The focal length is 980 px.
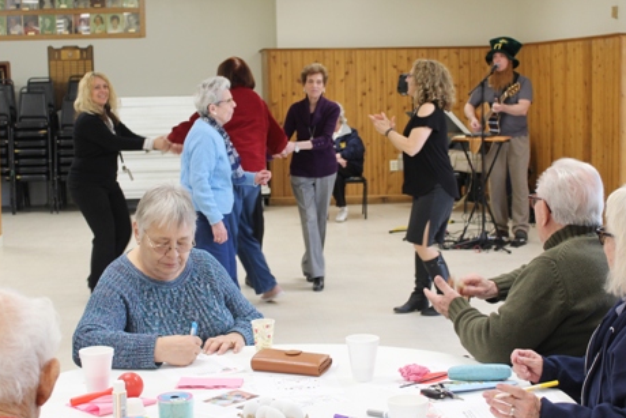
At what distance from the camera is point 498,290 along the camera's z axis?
3486mm

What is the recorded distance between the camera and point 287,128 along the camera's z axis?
7.44 m

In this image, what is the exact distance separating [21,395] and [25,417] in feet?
0.14

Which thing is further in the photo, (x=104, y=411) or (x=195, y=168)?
(x=195, y=168)

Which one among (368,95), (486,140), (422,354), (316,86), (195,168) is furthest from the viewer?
(368,95)

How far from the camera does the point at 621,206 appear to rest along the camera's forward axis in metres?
2.35

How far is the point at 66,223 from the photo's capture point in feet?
36.6

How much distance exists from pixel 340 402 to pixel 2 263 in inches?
264

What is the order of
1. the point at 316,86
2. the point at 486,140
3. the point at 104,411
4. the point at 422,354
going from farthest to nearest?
1. the point at 486,140
2. the point at 316,86
3. the point at 422,354
4. the point at 104,411

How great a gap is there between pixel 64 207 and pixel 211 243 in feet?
24.0

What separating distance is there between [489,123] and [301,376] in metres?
7.25

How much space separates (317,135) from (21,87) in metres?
6.71

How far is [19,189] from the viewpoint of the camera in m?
12.6

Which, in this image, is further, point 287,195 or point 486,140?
point 287,195

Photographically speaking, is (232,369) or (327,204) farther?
(327,204)

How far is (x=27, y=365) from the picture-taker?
1650mm

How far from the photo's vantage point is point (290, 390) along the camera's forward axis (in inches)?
103

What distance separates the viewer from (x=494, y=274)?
7.64m

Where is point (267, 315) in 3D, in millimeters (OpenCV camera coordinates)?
(-298, 695, 6425)

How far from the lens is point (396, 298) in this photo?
6.92m

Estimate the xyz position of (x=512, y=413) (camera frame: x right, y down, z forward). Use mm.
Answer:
(457, 468, 2248)

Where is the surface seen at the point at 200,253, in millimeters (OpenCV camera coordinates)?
(-384, 153, 3353)

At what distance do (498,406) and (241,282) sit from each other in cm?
538
